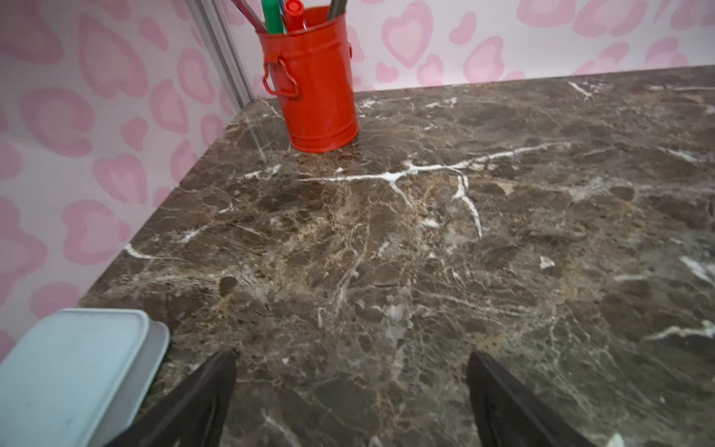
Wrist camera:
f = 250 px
what depth is the point at 558,142 at
In cm, please.
25.5 cm.

What's the distance between the point at 612,310 and the point at 364,351? In cm, please.
15.2 cm.

The point at 298,71 from the point at 171,428, distance? In cm, please.
26.0 cm.

Tell me the distance between the camera and the point at 275,56. In cm, please.
23.5 cm.

Find the distance between the point at 275,56 and the point at 558,142. In cm, please.
29.2 cm.

How far into the scene is the point at 364,351, counting from the camera? In cm, please.
15.5 cm.

Distance of the point at 298,71 from the lens? In cm, please.
24.4 cm.

What distance separates the point at 612,310 from the camera? In cm, please.
15.1 cm.

